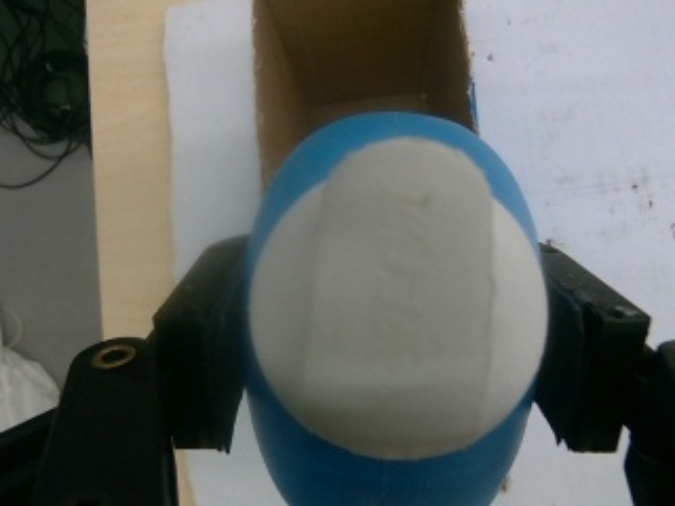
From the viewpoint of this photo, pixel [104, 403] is 6.2 centimeters away.
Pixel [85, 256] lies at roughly 112.2 centimeters from the camera.
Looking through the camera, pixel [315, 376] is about 6.8 centimeters away.
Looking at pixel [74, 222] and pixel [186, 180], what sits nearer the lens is pixel [186, 180].
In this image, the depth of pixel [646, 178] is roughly 34.4 centimeters.
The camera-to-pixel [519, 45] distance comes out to 36.4 centimeters.
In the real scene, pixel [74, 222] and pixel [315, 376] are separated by 124.9 centimeters, point to point.
